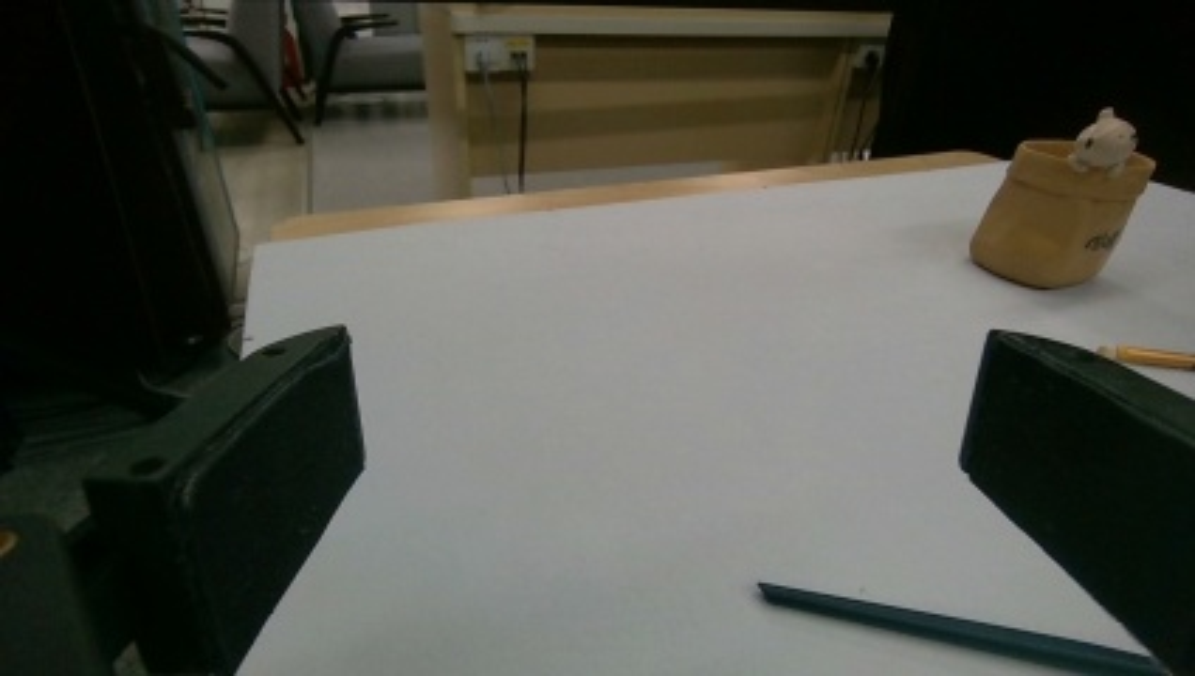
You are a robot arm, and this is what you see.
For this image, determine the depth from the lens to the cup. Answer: 36.2cm
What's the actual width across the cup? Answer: 7.5cm
